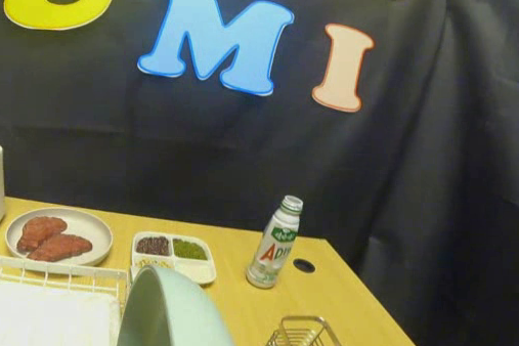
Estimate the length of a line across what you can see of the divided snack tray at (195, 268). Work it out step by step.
Physical span ≈ 15.5 cm
Edge pixels: (131, 253), (213, 261)
Span in pixels = √((213 − 131)² + (261 − 253)²) = 82 px
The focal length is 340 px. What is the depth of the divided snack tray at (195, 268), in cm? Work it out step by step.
Distance from the camera = focal length × physical span / span in pixels = 340 × 15.5 / 82 = 64.3 cm
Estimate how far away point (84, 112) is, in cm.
68.7
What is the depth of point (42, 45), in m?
0.57
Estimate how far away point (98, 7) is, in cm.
57.5
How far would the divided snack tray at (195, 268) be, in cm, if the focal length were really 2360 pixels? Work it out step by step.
Distance from the camera = focal length × physical span / span in pixels = 2360 × 15.5 / 82 = 446.1 cm
